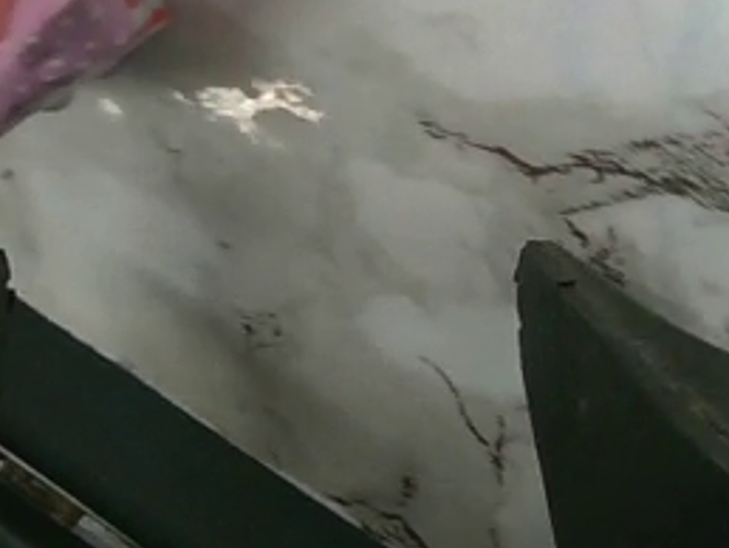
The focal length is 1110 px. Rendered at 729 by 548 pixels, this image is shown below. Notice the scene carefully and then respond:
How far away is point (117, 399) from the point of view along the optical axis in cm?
18.5

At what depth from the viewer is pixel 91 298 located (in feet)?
0.593

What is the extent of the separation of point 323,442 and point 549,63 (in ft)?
0.222

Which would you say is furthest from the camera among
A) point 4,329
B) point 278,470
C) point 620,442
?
point 278,470

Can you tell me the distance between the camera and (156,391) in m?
0.183

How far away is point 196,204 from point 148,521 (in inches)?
2.17

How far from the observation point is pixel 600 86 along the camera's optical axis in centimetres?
15.4

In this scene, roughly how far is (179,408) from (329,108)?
55 millimetres

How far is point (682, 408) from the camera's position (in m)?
0.093

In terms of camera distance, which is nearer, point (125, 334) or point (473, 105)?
point (473, 105)

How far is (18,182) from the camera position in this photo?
17.9cm

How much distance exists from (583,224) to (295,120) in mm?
45

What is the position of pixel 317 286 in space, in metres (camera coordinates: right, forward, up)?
(-0.007, 0.171, -0.002)

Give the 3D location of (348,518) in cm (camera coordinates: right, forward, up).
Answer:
(-0.3, 17.9, -3.7)

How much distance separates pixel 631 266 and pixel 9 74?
0.089 metres

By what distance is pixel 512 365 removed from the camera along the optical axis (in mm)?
167

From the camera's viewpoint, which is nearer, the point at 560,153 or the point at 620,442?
the point at 620,442

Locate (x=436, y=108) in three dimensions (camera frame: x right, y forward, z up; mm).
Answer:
(10, 160, 24)

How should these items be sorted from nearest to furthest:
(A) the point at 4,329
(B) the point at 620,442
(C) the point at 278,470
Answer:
(B) the point at 620,442
(A) the point at 4,329
(C) the point at 278,470

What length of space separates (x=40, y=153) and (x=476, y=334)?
75 mm

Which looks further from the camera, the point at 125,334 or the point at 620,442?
the point at 125,334

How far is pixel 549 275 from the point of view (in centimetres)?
13.5

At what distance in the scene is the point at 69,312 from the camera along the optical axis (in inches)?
7.18
